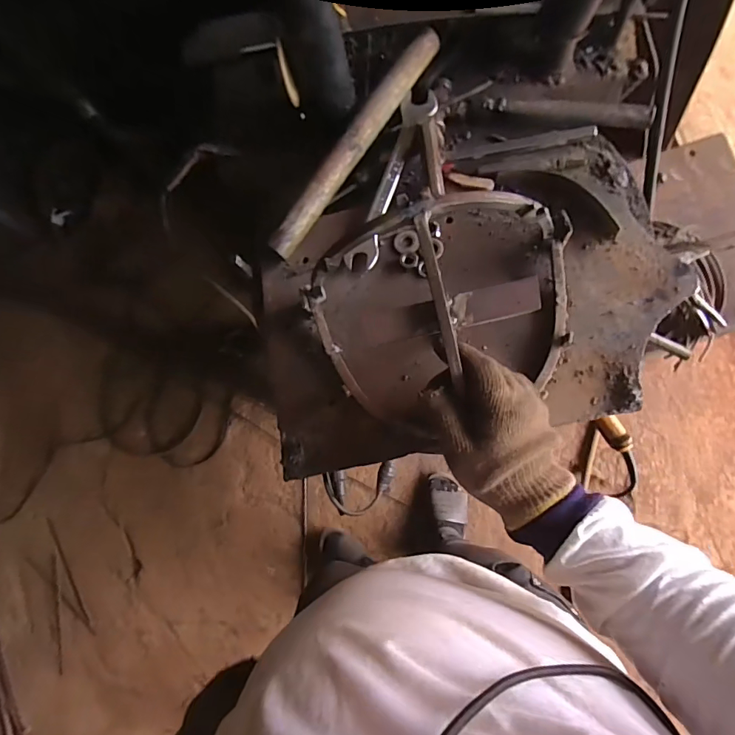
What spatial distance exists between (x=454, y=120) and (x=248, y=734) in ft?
1.907

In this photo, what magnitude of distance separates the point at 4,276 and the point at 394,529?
1.469m

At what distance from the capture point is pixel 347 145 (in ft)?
1.541

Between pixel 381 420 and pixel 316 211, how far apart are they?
23.6 centimetres

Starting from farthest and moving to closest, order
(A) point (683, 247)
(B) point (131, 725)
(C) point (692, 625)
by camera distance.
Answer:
(B) point (131, 725) → (A) point (683, 247) → (C) point (692, 625)

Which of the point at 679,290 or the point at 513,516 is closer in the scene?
the point at 513,516

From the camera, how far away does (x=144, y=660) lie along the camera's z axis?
1.231 meters

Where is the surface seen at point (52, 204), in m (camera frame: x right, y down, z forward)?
(-0.926, -0.479, 1.305)

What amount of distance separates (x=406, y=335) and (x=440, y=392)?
5.4 cm

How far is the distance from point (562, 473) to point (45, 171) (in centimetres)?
155.6

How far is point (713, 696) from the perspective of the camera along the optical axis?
0.851ft

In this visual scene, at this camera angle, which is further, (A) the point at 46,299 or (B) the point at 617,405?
(A) the point at 46,299

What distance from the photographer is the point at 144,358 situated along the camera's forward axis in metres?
1.375

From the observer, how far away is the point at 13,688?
1220mm

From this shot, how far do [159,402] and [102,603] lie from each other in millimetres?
590

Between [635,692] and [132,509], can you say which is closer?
[635,692]

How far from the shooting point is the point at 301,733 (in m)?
0.236

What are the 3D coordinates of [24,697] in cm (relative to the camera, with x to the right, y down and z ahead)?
(-93.5, 90.1, 121.3)

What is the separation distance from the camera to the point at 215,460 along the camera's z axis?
4.339 ft

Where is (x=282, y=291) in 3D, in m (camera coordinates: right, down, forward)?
(-0.094, -0.083, 0.488)

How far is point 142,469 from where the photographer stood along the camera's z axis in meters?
1.323

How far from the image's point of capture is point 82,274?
1.391 meters

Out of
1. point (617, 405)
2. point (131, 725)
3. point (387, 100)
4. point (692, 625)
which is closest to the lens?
point (692, 625)
